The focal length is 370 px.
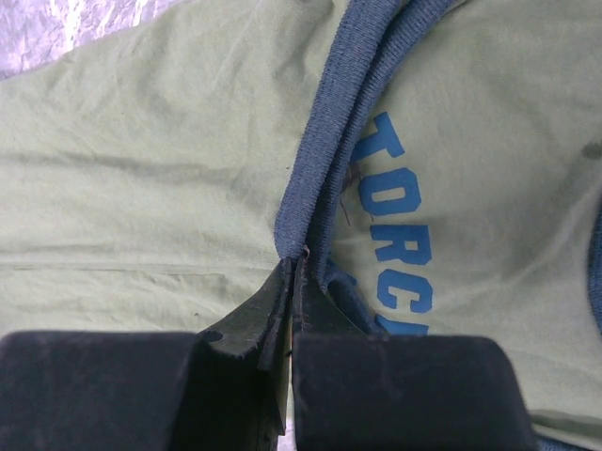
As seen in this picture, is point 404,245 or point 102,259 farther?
point 102,259

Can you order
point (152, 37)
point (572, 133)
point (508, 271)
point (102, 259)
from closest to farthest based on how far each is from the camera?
1. point (572, 133)
2. point (508, 271)
3. point (152, 37)
4. point (102, 259)

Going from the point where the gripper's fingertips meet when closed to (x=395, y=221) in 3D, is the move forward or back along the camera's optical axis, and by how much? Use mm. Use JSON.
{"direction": "forward", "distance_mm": 20}

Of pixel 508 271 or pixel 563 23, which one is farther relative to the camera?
pixel 508 271

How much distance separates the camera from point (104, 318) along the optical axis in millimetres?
279

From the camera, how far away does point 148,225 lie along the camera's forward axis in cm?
22.9

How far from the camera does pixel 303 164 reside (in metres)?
0.146

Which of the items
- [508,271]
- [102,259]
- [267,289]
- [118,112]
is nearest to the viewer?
[267,289]

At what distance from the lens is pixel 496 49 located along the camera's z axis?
0.445 feet

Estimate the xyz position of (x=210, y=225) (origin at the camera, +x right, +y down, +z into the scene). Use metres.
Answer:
(-0.056, 0.001, 0.212)

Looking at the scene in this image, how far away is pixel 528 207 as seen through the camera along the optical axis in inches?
5.88

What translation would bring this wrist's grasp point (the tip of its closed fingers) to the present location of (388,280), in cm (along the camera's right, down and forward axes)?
(4.4, 1.0, 3.2)

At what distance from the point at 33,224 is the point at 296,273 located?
0.241m

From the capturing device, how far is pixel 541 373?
0.172m

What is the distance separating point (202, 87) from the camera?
0.607ft

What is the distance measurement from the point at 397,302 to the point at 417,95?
0.317ft

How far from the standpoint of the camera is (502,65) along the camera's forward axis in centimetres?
13.7

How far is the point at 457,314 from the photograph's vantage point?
17.3cm

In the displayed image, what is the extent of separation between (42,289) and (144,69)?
0.695 feet

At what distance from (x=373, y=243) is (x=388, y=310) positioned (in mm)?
36

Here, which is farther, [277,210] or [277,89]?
[277,210]

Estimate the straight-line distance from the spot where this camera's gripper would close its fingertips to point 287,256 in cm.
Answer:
0.6

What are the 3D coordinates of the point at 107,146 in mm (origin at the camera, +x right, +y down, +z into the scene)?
(-120, -46, 219)

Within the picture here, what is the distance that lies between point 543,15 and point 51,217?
30.2 cm

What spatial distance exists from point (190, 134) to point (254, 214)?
55 millimetres

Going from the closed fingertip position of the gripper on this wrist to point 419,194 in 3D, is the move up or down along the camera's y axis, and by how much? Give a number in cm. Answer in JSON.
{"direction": "up", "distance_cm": 3.1}

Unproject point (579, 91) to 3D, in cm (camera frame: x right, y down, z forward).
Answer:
(9.8, -4.8, 13.2)
